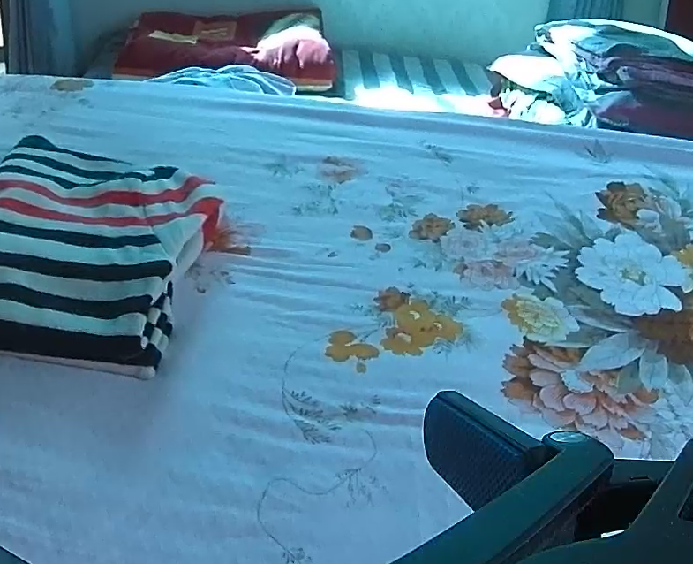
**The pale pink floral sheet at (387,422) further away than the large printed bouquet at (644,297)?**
No.

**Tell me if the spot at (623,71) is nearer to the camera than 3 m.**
Yes.

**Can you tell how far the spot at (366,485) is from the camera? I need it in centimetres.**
38.7 cm.

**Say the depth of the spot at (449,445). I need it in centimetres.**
12.8 cm.

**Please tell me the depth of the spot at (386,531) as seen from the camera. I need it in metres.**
0.360 m.

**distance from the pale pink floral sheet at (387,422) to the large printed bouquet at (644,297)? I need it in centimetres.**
31.5 cm.

